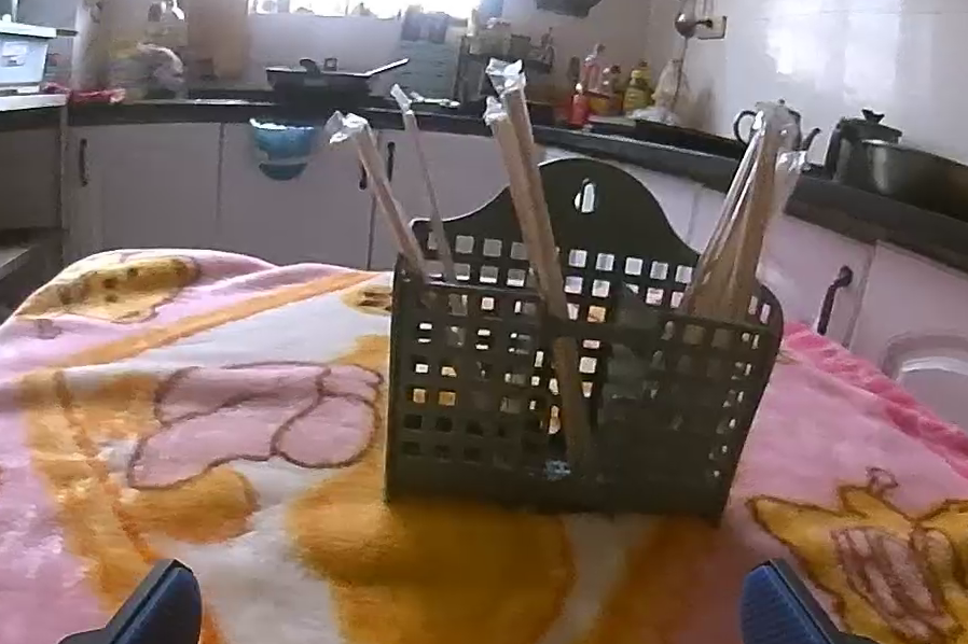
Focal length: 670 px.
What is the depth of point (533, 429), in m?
0.305
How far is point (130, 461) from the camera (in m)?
0.309
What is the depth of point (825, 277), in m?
0.723
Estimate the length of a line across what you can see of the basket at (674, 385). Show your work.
Actual size ~ 17.8 cm
Edge pixels: (575, 510), (597, 162)
Apparent size = sqrt((597 - 575)**2 + (510 - 162)**2) = 349 px
